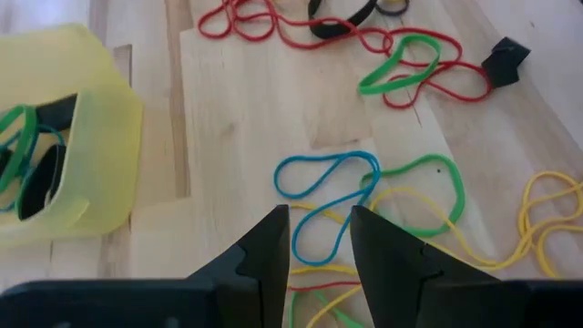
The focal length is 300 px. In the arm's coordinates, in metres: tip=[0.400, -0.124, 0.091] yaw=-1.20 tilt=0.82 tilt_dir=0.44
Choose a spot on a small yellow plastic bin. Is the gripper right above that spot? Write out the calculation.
Small yellow plastic bin: pixel (57, 65)
Where the gripper would land: (321, 255)
Gap right in the image ≈ -0.176 m
Gap up in the image ≈ 0.123 m
Image right, in the arm's axes = (cos(yaw), sin(yaw)) = (cos(-1.20), sin(-1.20)) = (0.362, -0.932)
Image up, in the arm's axes = (-sin(yaw), cos(yaw)) = (0.932, 0.362)
Move = gap right × image right + gap up × image up = -0.176 × (0.362, -0.932) + 0.123 × (0.932, 0.362) = (0.051, 0.209) m
Goal = tip + move = (0.400, -0.124) + (0.051, 0.209) = (0.451, 0.085) m
Length of the move = √(0.051² + 0.209²) = 0.215 m
Lined up (within 0.02 m)? 0.215 ≥ 0.02, so no
